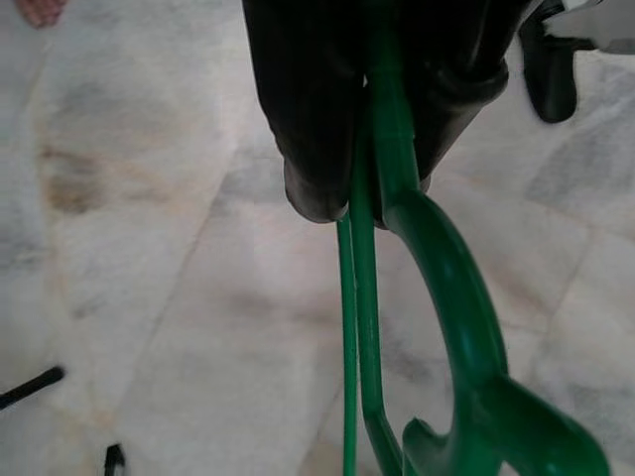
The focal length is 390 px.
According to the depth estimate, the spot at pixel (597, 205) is 64 centimetres from the camera.
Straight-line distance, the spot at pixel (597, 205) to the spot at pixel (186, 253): 68 centimetres.
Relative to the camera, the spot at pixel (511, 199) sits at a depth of 63 centimetres.
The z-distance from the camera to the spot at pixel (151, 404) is 63 centimetres.
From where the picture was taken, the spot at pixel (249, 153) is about 60 centimetres away.
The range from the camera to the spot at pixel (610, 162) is 64 centimetres.
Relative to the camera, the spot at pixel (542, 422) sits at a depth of 5 centimetres.
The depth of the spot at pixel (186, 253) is 61 centimetres.
